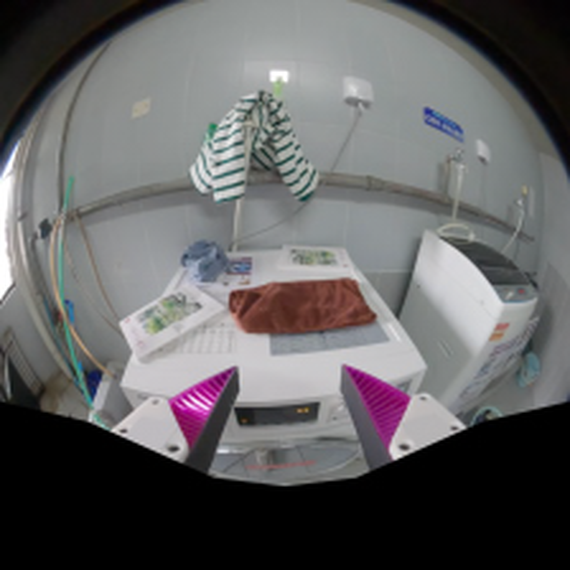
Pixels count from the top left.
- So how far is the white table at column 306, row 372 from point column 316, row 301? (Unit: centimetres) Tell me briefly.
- 19.3 cm
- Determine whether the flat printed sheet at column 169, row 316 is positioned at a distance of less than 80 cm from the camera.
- yes
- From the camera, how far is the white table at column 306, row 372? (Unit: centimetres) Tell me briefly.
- Roughly 36.0 cm from the viewpoint.
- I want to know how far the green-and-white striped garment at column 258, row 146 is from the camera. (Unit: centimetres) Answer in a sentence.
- The green-and-white striped garment at column 258, row 146 sits about 50.8 cm away.
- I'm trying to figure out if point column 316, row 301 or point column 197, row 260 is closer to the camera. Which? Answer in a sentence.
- Point column 316, row 301 is closer to the camera.
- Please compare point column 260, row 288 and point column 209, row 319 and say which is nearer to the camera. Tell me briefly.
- Looks like point column 209, row 319.
